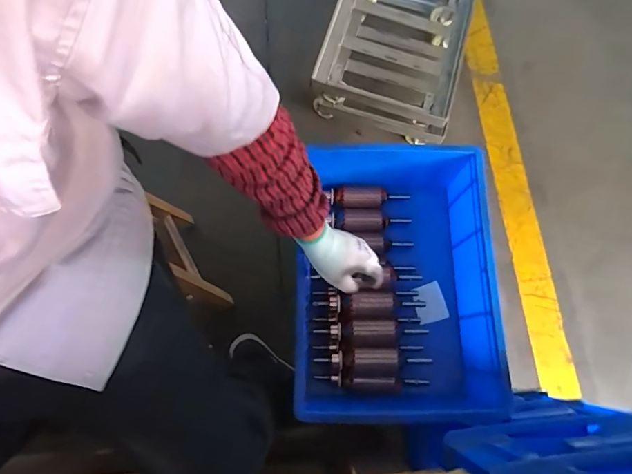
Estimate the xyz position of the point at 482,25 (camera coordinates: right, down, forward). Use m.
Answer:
(0.594, -0.751, 1.379)

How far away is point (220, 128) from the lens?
0.310 m

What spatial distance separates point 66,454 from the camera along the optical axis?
2.961 feet

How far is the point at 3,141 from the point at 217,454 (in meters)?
0.447

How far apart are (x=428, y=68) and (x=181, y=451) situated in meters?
1.080

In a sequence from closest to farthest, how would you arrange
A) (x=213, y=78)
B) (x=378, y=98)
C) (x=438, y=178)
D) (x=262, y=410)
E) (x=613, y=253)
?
1. (x=213, y=78)
2. (x=262, y=410)
3. (x=438, y=178)
4. (x=378, y=98)
5. (x=613, y=253)

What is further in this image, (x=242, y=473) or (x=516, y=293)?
(x=516, y=293)

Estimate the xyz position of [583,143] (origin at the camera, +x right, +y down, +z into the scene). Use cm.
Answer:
(84.9, -29.6, 121.5)

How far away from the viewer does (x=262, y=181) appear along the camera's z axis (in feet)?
1.421

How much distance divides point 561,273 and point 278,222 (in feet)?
3.470

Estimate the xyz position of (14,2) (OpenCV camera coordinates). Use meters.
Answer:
(-0.104, -0.081, 0.140)

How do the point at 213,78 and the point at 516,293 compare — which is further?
the point at 516,293

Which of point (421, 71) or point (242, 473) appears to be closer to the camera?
point (242, 473)

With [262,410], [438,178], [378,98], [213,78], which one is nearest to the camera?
[213,78]

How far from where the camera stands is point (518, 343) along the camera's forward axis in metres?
1.067

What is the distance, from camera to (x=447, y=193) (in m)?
0.856

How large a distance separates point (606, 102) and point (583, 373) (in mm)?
812

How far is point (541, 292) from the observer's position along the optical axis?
110.9 cm

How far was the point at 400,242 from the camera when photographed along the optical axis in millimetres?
858

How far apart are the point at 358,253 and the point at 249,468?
32.2 centimetres

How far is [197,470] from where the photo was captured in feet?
1.561

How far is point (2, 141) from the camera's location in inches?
7.26

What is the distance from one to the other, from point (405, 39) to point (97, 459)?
1376mm
